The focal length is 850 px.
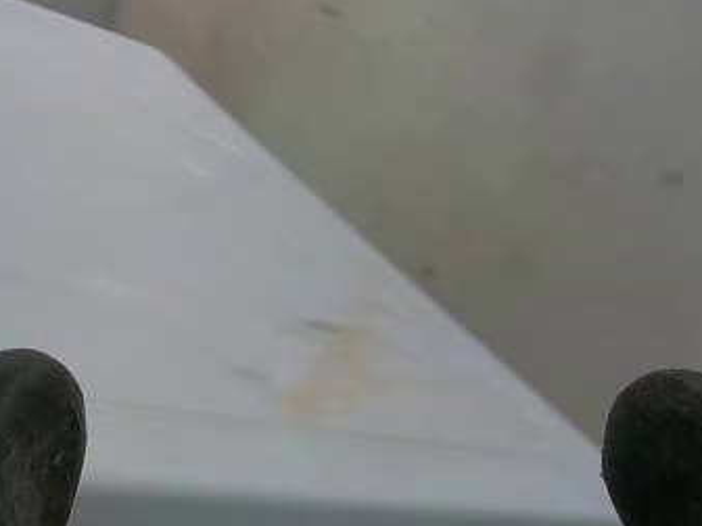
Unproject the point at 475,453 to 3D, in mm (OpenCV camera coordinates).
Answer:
(49, 75, 332)

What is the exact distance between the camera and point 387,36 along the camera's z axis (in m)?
0.92

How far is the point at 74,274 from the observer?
0.32 meters

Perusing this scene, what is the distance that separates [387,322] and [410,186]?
0.43 m

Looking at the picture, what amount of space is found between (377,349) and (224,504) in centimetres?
16.2

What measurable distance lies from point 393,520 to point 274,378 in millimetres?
70

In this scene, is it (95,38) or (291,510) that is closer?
(291,510)

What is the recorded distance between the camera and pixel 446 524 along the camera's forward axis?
0.29 m

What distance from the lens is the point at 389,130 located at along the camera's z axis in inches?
34.89

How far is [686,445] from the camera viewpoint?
8.9 cm

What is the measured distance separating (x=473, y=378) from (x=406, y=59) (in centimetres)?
54.5

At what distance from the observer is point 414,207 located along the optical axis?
839 millimetres

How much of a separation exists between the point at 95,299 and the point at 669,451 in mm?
254

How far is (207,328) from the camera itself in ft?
1.08

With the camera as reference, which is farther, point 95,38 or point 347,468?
point 95,38

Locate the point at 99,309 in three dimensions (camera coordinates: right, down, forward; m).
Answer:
(-0.092, 0.017, 0.305)

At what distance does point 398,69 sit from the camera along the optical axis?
893 millimetres

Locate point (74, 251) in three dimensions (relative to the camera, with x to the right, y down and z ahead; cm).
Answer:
(-11.4, -0.5, 34.3)

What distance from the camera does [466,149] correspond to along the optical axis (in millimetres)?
808

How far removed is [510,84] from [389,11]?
200 millimetres
